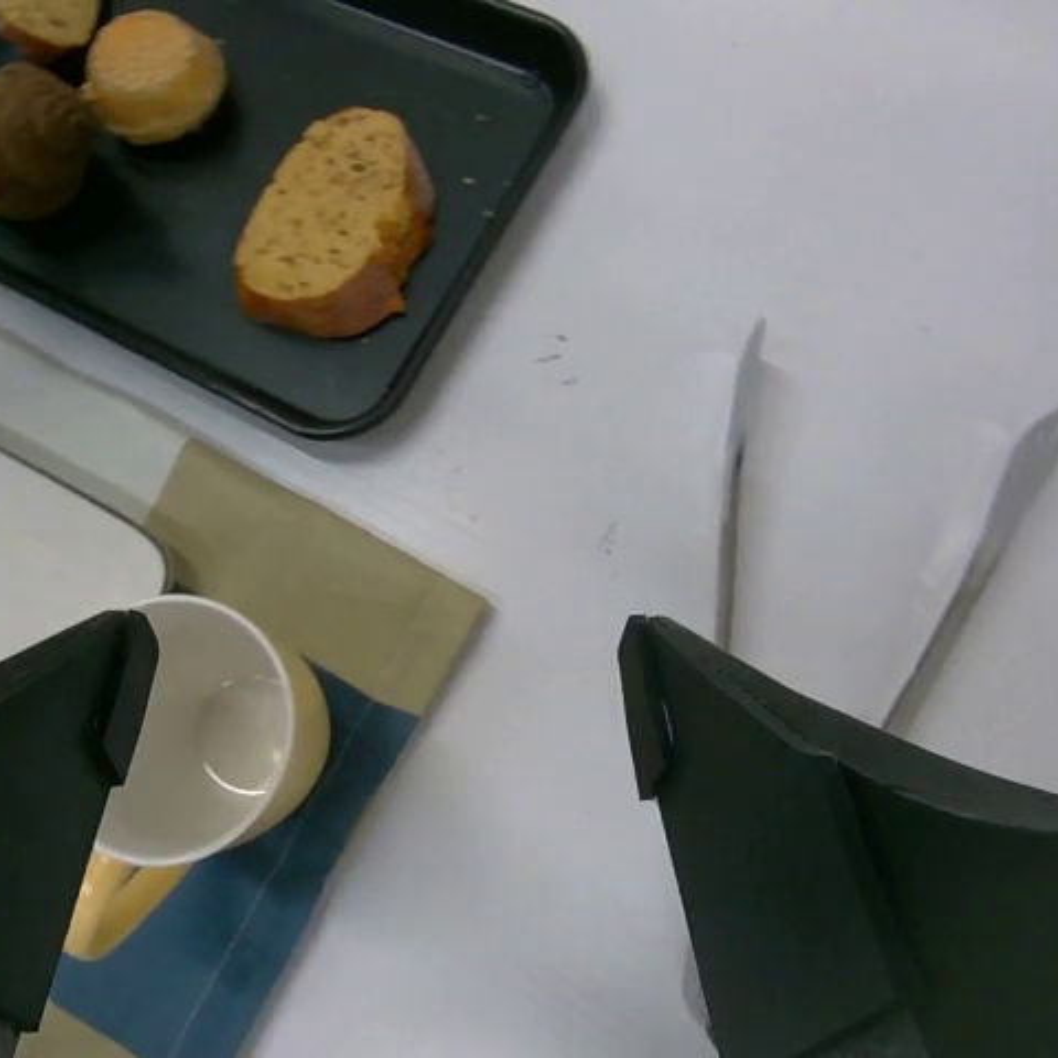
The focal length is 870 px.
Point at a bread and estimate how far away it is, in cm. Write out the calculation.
Location: (155, 87)
Edge pixels: (91, 47), (215, 109)
Span in the image = √((215 - 91)² + (109 - 47)²) = 139 px
Physical span ≈ 6.6 cm
Depth = focal length × physical span / span in the image = 870 × 6.6 / 139 = 41.3 cm
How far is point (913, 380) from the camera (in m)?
0.368
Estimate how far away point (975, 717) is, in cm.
33.0
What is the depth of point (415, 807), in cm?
34.3
